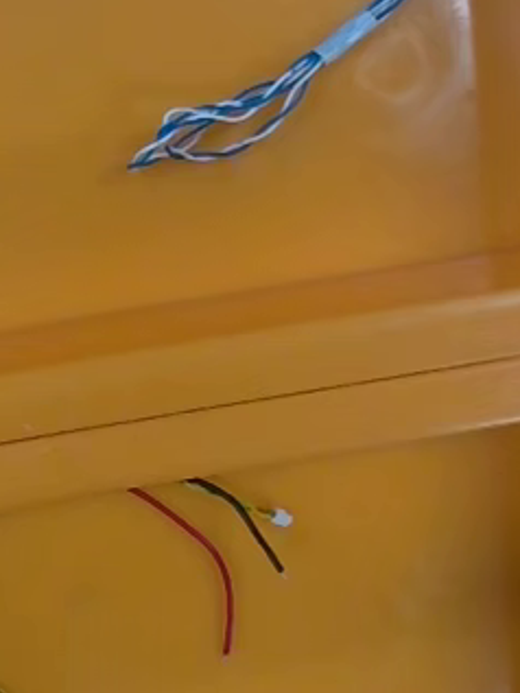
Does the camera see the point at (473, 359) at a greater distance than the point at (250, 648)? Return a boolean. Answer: false
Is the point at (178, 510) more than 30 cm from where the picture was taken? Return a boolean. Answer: false
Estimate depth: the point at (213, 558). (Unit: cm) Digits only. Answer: 26.2
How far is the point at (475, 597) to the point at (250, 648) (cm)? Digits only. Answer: 7.3
